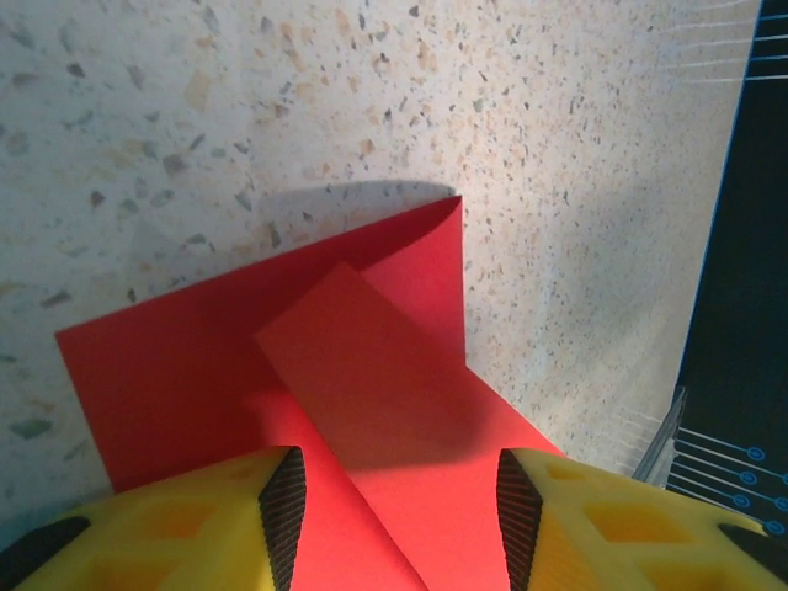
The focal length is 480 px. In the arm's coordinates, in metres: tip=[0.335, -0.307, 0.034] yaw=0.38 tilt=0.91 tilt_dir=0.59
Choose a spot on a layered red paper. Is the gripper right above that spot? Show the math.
Layered red paper: at (371, 357)
Spot straight below the gripper: (355, 447)
Gap right in the image ~ 0.006 m
Gap up in the image ~ 0.019 m
Image right, in the arm's axes = (cos(yaw), sin(yaw)) = (cos(0.38), sin(0.38)) = (0.929, 0.371)
Image up, in the arm's axes = (-sin(yaw), cos(yaw)) = (-0.371, 0.929)
Move = gap right * image right + gap up * image up = 0.006 * (0.929, 0.371) + 0.019 * (-0.371, 0.929) = (-0.001, 0.020) m
Target = tip + move = (0.335, -0.307) + (-0.001, 0.020) = (0.334, -0.287) m
Length of the move = sqrt((-0.001)**2 + 0.020**2) = 0.02002 m
Lined up (within 0.02 m)? 0.02002 >= 0.02, so no
